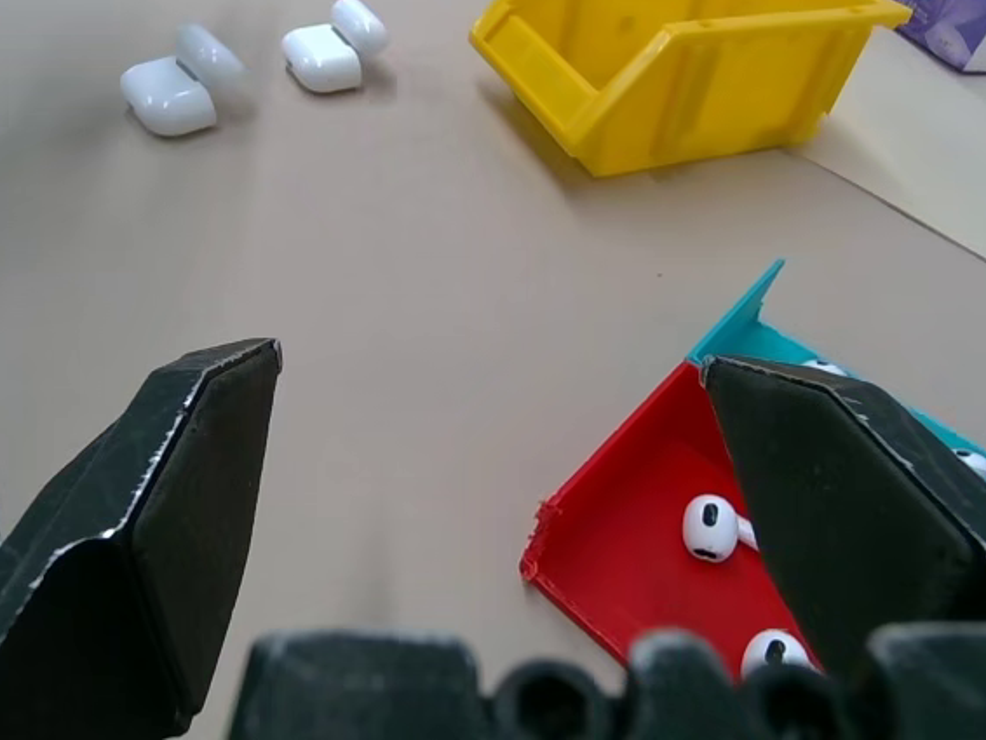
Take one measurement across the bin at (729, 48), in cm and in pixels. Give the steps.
Real size: about 18.3 cm
Edges: (486, 60), (865, 42)
Apparent size = sqrt((865 - 486)^2 + (60 - 42)^2) = 379 px
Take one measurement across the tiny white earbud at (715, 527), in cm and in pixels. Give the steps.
Real size: about 1.7 cm
Edges: (704, 495), (726, 558)
Apparent size = sqrt((726 - 704)^2 + (558 - 495)^2) = 67 px
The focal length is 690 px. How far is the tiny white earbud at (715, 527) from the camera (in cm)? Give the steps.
Depth = focal length * real size / apparent size = 690 * 1.7 / 67 = 17.5 cm
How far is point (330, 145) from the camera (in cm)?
33.1
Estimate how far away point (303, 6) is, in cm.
43.1
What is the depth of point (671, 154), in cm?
33.3
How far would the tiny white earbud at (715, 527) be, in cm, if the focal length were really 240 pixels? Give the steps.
Depth = focal length * real size / apparent size = 240 * 1.7 / 67 = 6.1 cm
